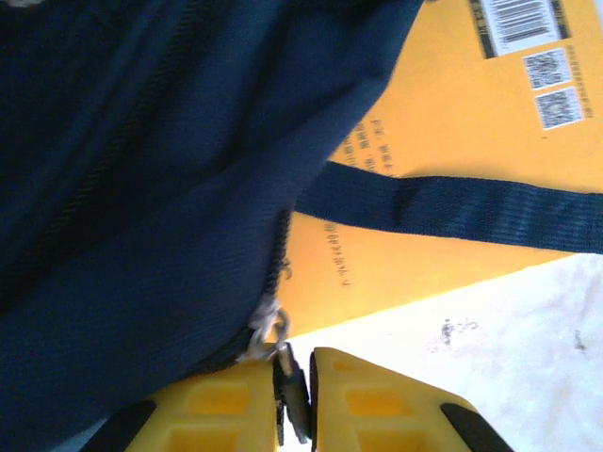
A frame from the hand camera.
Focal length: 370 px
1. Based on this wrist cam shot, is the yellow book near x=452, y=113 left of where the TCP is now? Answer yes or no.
No
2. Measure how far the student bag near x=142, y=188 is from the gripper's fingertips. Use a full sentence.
Distance from the claw tips to the student bag near x=142, y=188 is estimated at 0.081 m.
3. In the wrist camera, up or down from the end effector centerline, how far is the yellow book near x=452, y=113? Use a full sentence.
Aligning the fingers with the yellow book near x=452, y=113, as seen in the wrist camera, takes a vertical move of 0.048 m up.
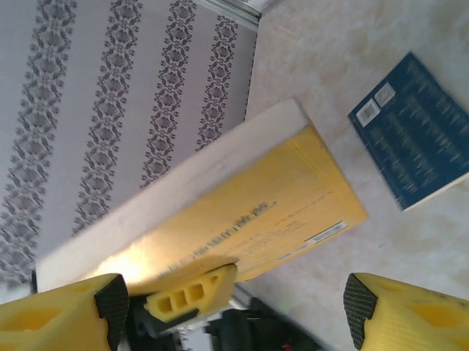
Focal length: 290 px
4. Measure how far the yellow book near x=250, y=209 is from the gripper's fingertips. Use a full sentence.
Distance from the claw tips to the yellow book near x=250, y=209 is estimated at 0.045 m.
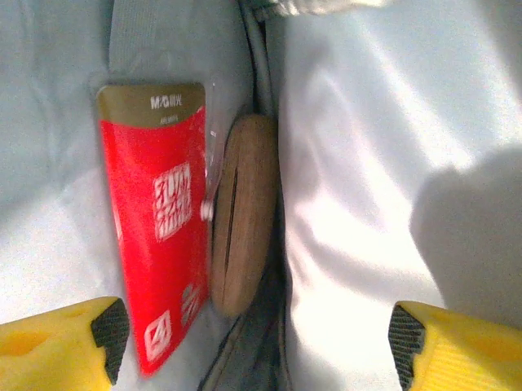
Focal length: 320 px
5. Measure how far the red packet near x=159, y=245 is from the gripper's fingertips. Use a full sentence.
Distance from the claw tips to the red packet near x=159, y=245 is estimated at 0.100 m.
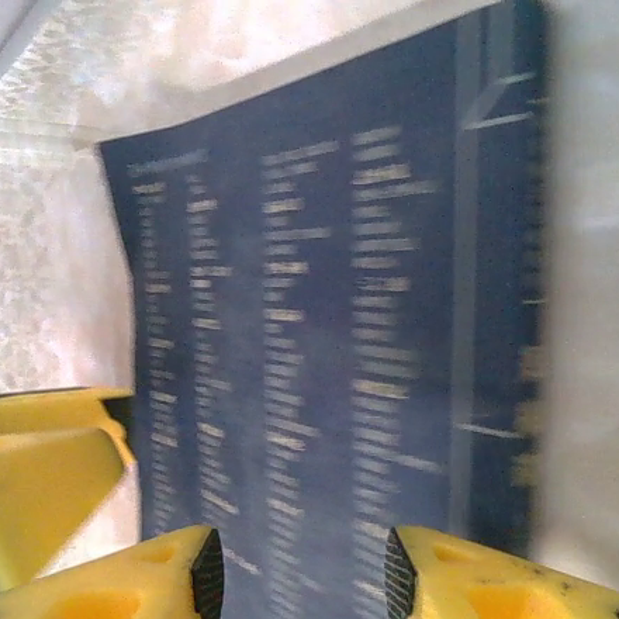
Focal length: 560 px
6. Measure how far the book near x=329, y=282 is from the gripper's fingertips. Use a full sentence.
Distance from the claw tips to the book near x=329, y=282 is estimated at 0.058 m.
